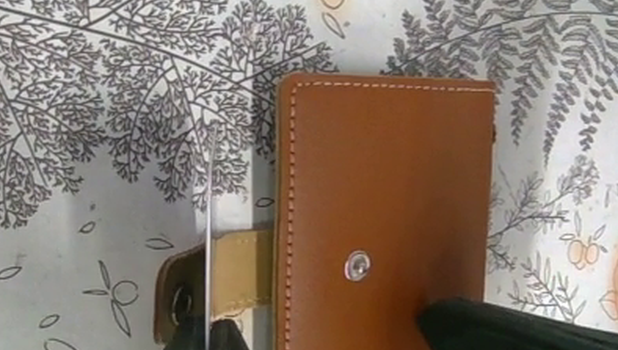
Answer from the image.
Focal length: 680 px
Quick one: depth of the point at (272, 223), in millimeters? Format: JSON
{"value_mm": 189}
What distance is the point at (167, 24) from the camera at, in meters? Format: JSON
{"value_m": 0.168}
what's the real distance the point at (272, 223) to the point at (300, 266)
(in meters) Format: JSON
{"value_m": 0.014}
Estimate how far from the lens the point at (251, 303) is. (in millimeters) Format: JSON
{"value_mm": 184}
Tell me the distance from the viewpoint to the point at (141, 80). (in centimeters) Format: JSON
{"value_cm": 16.4}
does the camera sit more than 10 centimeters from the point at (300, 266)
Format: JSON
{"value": true}
